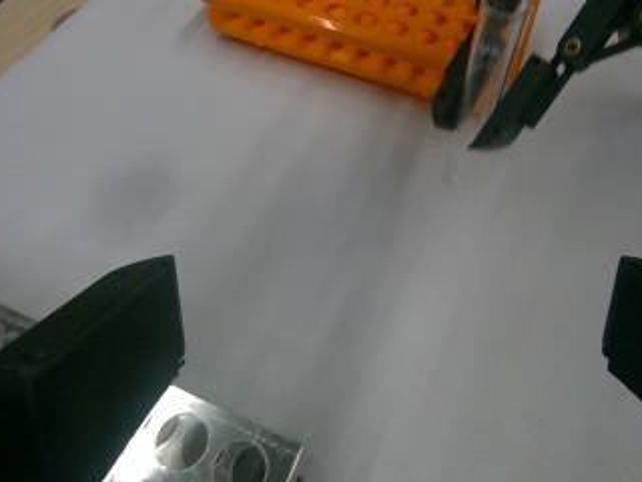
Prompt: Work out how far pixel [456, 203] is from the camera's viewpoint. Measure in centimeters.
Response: approx. 28.8 cm

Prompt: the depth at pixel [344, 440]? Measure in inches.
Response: approx. 8.8 in

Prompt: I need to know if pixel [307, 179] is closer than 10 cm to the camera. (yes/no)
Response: no

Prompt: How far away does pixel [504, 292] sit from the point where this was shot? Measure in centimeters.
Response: approx. 25.9 cm

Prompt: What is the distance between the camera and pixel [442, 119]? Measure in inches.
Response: approx. 7.1 in

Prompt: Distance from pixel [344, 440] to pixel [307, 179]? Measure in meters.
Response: approx. 0.165 m

